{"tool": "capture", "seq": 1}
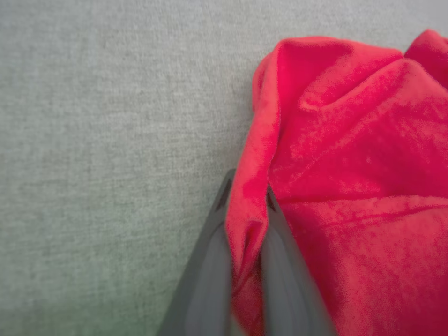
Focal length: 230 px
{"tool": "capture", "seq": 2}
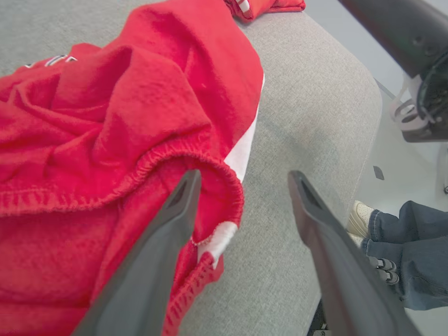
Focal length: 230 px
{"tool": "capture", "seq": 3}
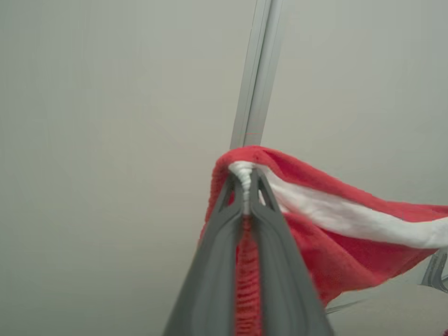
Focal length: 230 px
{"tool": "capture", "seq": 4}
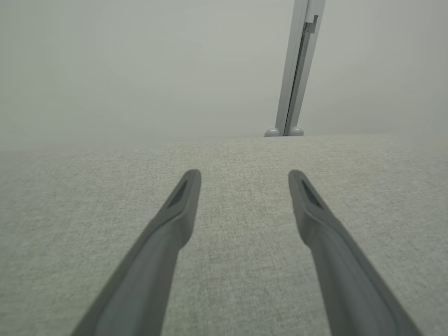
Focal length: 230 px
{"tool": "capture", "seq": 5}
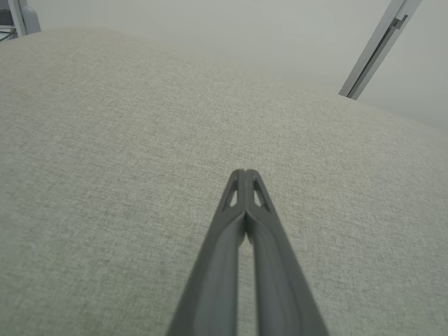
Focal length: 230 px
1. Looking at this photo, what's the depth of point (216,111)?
about 0.252 m
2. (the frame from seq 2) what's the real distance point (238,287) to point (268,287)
about 0.024 m
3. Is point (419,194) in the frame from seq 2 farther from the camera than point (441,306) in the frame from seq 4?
yes
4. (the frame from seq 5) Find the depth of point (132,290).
about 0.128 m
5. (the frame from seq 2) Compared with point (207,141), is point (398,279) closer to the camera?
no
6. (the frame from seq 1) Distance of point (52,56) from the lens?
about 0.114 m
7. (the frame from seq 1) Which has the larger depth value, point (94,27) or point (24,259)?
point (94,27)
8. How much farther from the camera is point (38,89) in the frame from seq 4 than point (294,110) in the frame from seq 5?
0.194 m
